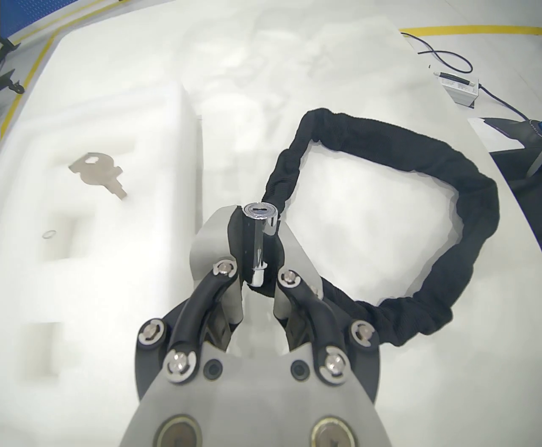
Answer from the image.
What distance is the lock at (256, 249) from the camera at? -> 10.6cm
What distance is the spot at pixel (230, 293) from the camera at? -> 8.4cm
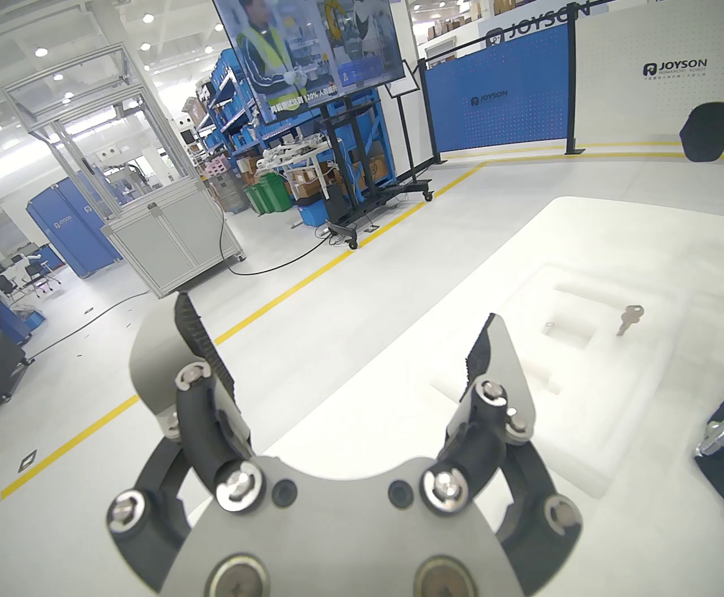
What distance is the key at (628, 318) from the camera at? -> 28.7cm
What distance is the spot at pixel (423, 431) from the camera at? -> 32.2cm
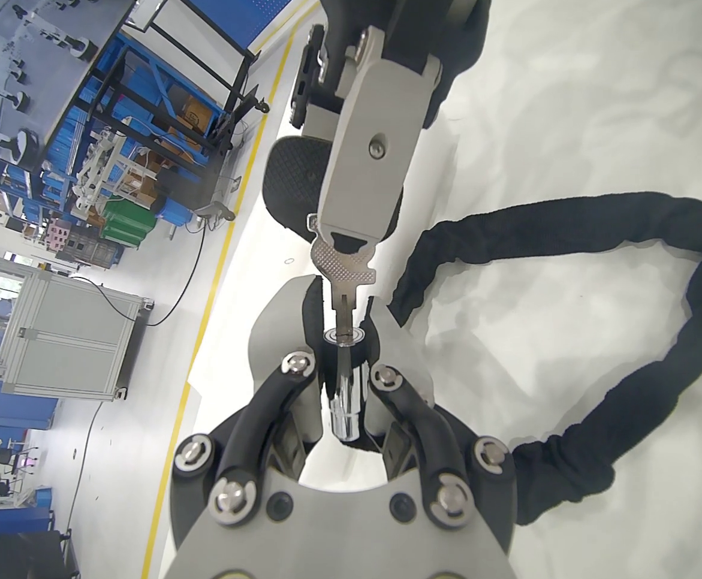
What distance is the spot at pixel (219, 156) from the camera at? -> 230.4cm
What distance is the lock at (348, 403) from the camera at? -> 10.9cm
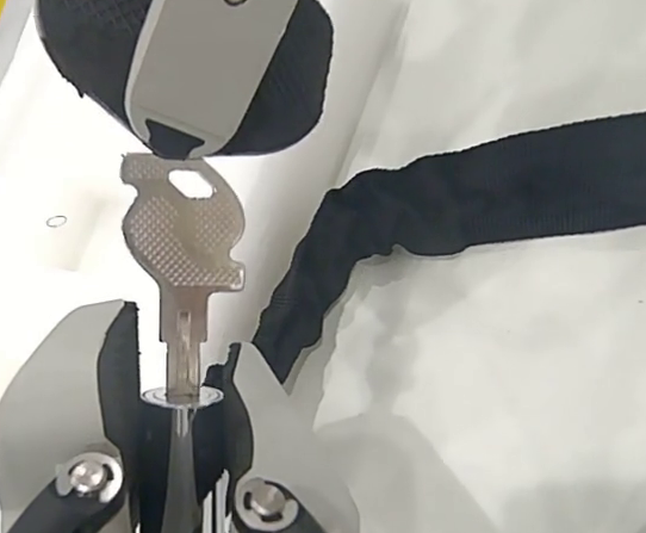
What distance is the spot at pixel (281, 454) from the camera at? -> 9.7cm
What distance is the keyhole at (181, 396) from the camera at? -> 11.3cm
